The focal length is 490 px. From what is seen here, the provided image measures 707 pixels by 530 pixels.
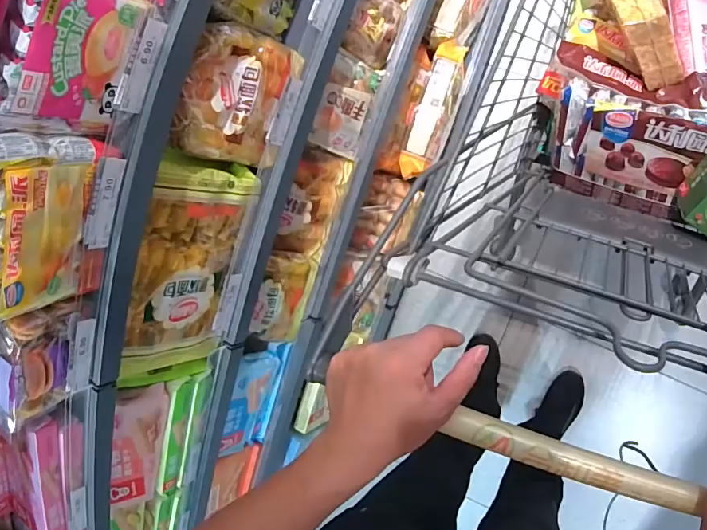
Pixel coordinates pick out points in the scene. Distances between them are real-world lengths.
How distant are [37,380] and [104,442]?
17.5 cm

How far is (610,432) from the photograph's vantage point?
1.100m

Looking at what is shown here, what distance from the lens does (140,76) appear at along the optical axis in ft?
1.464

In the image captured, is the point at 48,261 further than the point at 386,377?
Yes

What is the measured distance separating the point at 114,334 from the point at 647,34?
75.4cm

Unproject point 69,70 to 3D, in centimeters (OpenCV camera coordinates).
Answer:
(-26.4, -17.9, 37.2)

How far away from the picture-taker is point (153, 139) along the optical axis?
488mm

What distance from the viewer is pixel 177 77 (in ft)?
1.564

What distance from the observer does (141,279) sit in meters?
0.602

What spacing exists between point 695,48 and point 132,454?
105.7 centimetres

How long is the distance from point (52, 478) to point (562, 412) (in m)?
1.146

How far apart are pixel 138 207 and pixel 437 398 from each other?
377 mm

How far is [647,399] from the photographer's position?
3.466 ft

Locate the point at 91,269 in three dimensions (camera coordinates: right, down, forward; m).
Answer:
(-0.294, 0.005, 0.495)

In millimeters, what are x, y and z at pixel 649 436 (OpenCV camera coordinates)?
(780, 458, 1068)

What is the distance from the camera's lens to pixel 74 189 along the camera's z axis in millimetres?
422

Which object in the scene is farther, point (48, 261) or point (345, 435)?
point (48, 261)

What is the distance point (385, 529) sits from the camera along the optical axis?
630 mm

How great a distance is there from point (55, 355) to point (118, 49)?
0.337 metres

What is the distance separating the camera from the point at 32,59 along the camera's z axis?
329mm
